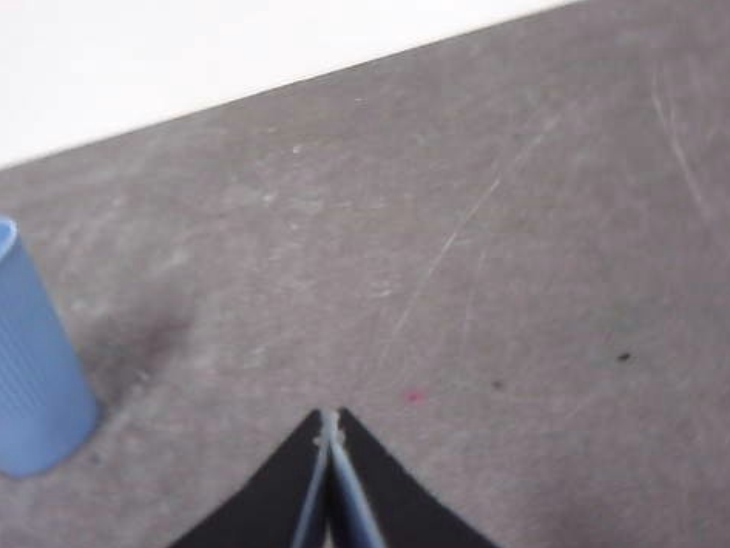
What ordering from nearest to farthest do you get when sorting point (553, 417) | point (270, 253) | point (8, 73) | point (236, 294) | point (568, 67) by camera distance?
1. point (553, 417)
2. point (236, 294)
3. point (270, 253)
4. point (568, 67)
5. point (8, 73)

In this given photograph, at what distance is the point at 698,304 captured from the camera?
304 mm

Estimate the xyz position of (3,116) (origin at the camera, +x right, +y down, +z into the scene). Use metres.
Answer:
(-0.393, -0.172, 0.748)

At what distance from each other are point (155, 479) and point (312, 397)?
0.080 metres

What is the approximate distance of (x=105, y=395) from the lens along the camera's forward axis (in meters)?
0.369

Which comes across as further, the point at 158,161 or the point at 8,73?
the point at 8,73

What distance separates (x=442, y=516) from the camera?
0.261 feet

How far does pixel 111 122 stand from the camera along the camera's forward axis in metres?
0.757

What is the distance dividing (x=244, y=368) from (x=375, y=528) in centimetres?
28.9

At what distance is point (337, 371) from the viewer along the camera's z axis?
13.18 inches

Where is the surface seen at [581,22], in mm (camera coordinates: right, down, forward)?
(186, -218, 621)

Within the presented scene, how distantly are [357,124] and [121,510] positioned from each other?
1.241 ft

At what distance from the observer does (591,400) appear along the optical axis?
27.7 cm

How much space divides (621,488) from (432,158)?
11.63 inches

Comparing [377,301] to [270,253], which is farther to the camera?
[270,253]

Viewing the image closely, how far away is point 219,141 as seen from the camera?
2.124 feet

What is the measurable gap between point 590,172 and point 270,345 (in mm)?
211

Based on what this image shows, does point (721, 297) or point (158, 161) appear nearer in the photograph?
point (721, 297)

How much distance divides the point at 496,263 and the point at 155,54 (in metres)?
0.503

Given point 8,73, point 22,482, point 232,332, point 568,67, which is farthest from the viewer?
point 8,73

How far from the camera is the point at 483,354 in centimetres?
31.5

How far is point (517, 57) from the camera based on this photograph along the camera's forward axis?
599 millimetres

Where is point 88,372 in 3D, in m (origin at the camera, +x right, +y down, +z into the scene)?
(-0.159, 0.057, 0.392)
